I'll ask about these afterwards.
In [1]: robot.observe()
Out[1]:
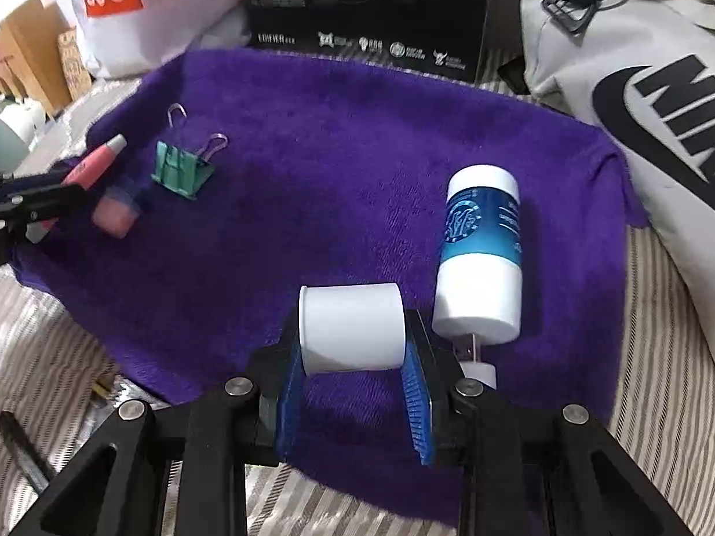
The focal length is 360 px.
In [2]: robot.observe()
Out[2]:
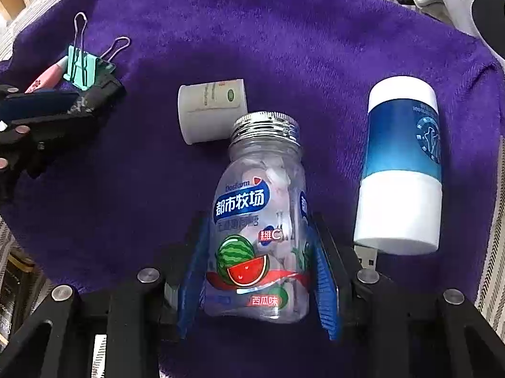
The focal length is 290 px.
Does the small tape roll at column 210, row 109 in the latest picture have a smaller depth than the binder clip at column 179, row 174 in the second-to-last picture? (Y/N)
Y

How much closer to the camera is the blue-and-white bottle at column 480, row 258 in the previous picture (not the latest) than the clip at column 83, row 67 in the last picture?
4.0 centimeters

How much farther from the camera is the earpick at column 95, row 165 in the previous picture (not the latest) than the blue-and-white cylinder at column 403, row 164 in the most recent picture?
7.3 centimeters

